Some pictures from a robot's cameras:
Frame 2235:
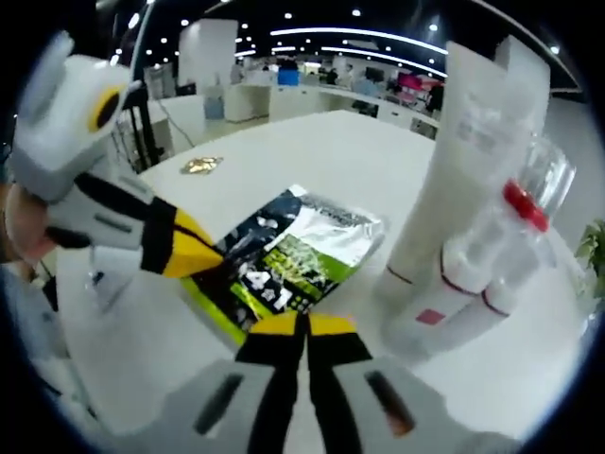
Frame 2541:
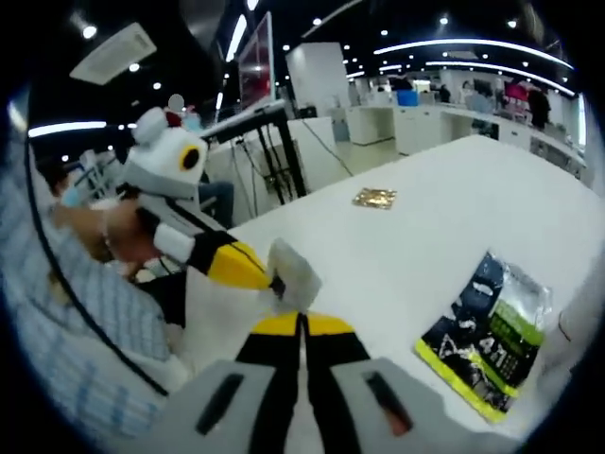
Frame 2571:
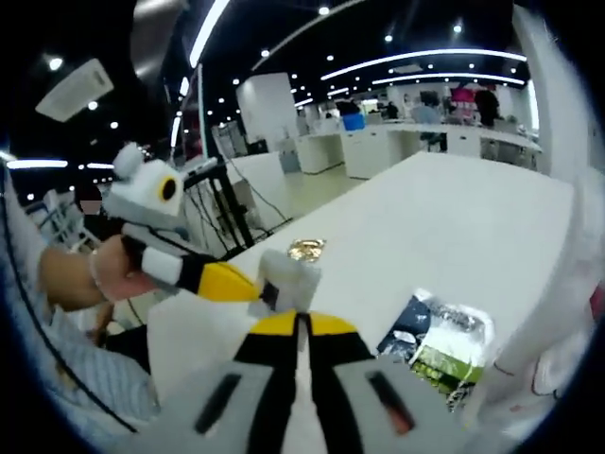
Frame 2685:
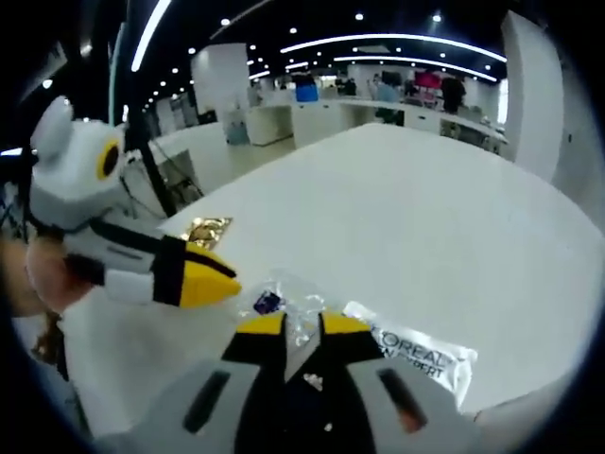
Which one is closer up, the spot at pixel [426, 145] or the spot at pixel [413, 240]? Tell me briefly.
The spot at pixel [413, 240] is nearer.
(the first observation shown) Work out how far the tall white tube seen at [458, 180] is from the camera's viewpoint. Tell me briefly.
7.2 centimetres, roughly.
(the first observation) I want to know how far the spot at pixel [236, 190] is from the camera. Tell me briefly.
Somewhere near 25.5 centimetres.
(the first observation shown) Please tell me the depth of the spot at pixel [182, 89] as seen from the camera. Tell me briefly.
Roughly 268.1 centimetres from the viewpoint.
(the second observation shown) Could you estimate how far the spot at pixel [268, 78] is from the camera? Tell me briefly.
It's 33.6 centimetres away.
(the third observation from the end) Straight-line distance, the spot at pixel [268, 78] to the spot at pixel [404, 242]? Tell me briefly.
40.9 centimetres or so.
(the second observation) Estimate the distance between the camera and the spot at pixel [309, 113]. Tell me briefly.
It's about 374.3 centimetres away.
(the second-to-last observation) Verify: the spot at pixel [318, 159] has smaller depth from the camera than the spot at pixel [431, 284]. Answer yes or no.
No.
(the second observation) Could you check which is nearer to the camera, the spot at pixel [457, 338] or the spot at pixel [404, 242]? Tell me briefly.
The spot at pixel [457, 338] is closer to the camera.
